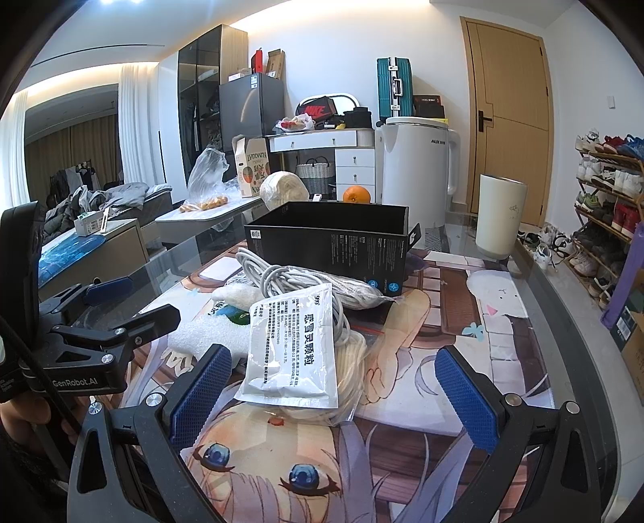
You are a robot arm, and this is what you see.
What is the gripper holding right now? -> Nothing, its jaws are open.
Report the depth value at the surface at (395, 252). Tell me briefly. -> 224 mm, roughly.
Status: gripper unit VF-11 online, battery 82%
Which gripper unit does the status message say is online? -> VF-11
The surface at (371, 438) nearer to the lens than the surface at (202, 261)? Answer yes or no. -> Yes
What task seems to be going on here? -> The gripper seems to be reaching for the items on the table, perhaps to put them in the open black box.
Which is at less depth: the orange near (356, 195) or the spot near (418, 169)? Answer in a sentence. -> The spot near (418, 169) is nearer.
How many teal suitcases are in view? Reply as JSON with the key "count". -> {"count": 1}
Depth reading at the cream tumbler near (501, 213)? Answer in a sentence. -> The depth is 298 mm.
